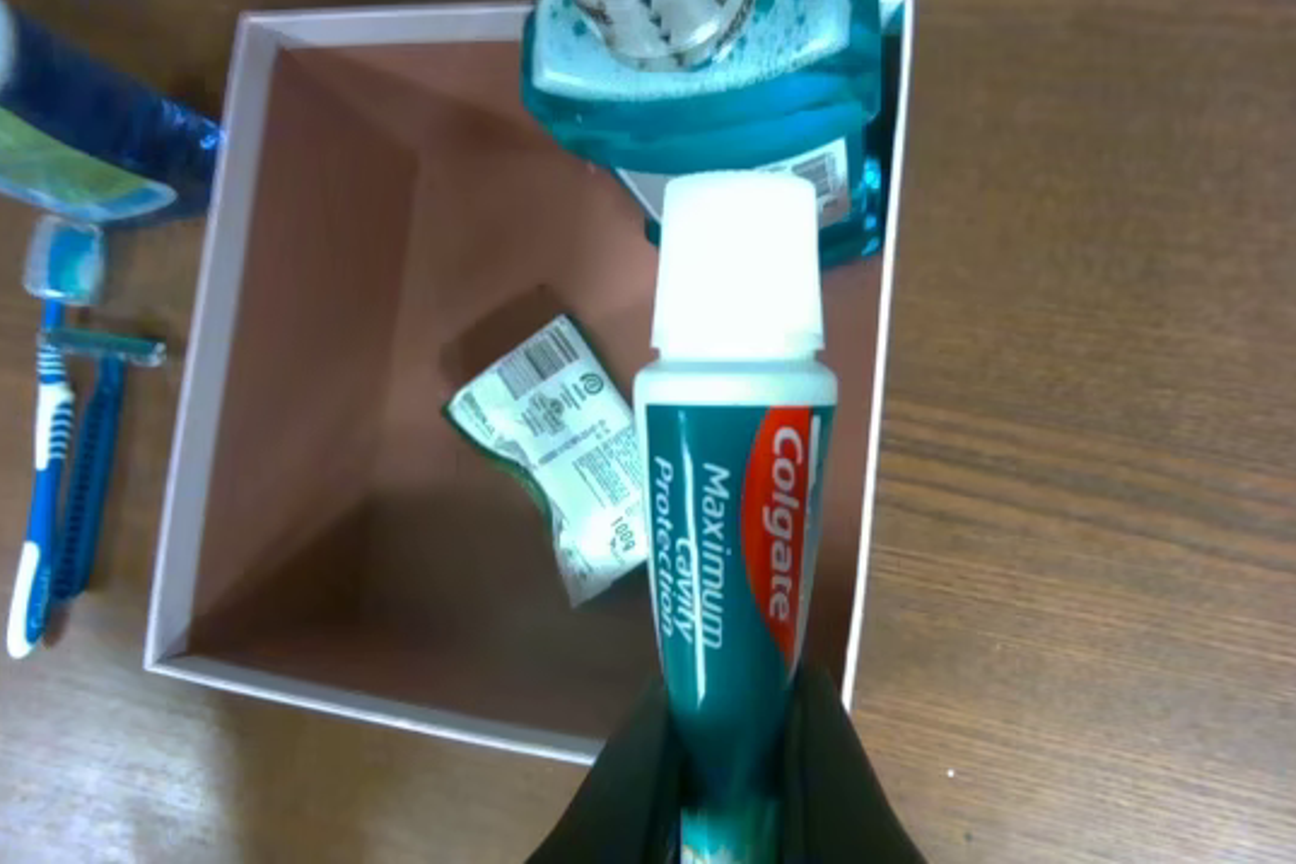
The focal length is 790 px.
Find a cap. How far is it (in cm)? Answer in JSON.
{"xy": [737, 298], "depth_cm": 7.3}
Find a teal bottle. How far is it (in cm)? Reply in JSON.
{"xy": [684, 83], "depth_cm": 15.4}
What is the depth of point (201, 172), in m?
0.325
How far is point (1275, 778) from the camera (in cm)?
23.3
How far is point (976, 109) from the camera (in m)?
0.272
